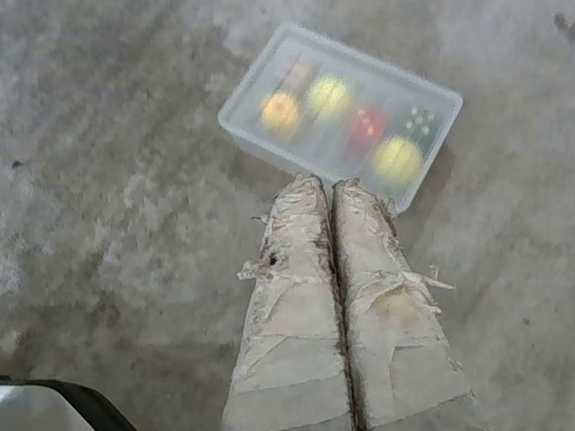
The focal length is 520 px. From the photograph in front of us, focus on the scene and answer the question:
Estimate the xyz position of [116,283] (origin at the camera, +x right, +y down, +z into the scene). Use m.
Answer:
(-0.230, 0.092, 0.685)

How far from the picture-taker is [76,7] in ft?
2.760

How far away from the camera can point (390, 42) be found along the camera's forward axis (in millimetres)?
778

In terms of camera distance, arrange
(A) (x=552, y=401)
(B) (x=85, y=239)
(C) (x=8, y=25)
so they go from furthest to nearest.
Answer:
(C) (x=8, y=25) → (B) (x=85, y=239) → (A) (x=552, y=401)

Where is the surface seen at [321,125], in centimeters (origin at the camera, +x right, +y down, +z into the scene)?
(4.3, -11.8, 68.2)

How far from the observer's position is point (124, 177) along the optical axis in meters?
0.734

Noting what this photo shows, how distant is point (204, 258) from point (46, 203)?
0.811 ft

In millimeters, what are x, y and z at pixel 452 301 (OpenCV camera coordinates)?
(208, 109, 646)

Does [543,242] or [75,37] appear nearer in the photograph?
[543,242]

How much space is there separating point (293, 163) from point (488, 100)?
30.3 cm

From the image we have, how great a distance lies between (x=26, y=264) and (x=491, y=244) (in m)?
0.627

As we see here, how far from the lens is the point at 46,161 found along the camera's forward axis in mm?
751

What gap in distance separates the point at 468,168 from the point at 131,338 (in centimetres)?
50.3

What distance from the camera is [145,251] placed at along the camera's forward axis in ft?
2.284

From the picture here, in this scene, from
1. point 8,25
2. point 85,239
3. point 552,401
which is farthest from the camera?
point 8,25

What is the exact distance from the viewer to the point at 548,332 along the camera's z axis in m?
0.628

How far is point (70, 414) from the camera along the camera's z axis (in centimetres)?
39.4

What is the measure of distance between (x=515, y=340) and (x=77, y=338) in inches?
21.91

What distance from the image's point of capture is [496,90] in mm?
740

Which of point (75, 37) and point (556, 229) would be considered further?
point (75, 37)

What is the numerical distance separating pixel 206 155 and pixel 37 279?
288 mm

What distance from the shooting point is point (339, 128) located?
68.0 cm
